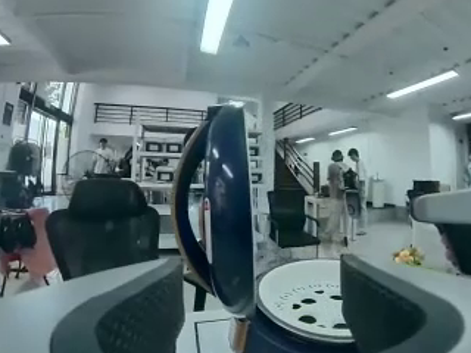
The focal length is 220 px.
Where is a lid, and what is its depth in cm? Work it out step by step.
Pixel: (228, 218)
Endpoints: (203, 211), (250, 209)
Apparent size = sqrt((250 - 203)^2 + (211 - 209)^2) = 47 px
True size ≈ 3.7 cm
Distance from the camera = focal length * true size / apparent size = 220 * 3.7 / 47 = 17.3 cm
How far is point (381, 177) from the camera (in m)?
5.164
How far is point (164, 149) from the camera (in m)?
2.949
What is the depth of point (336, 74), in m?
3.468
